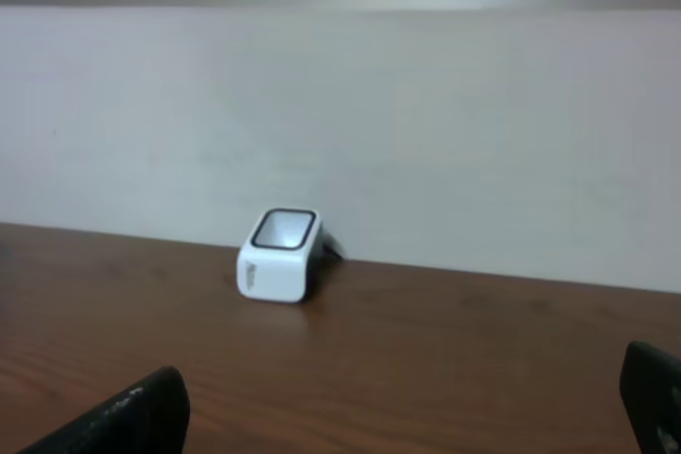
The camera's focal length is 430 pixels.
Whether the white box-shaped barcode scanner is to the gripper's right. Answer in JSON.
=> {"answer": false}
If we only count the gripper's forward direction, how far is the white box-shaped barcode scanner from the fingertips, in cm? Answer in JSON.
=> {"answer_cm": 39.1}
